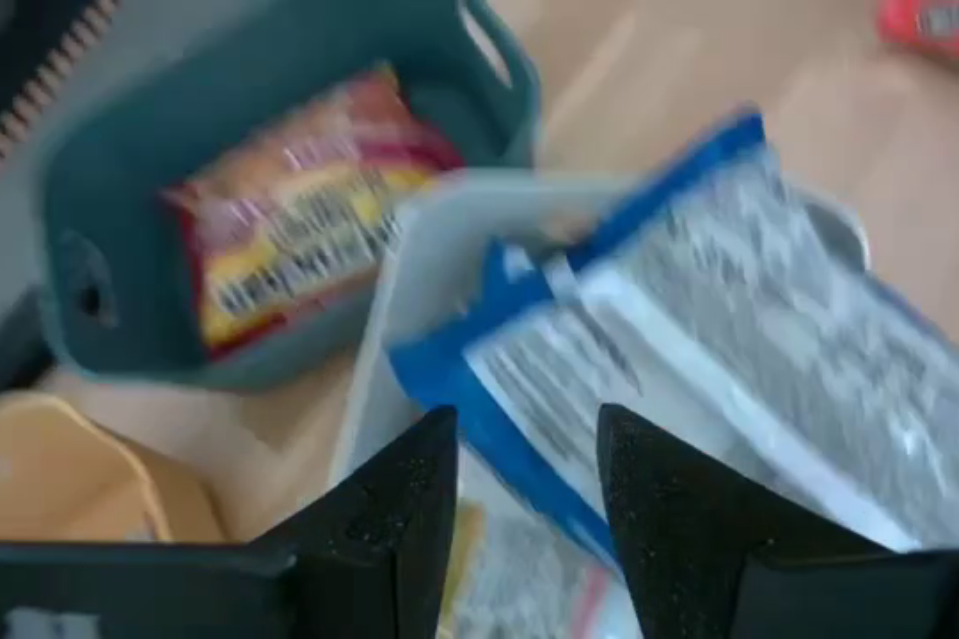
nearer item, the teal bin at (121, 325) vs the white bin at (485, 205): The white bin.
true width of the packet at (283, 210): 12.8 cm.
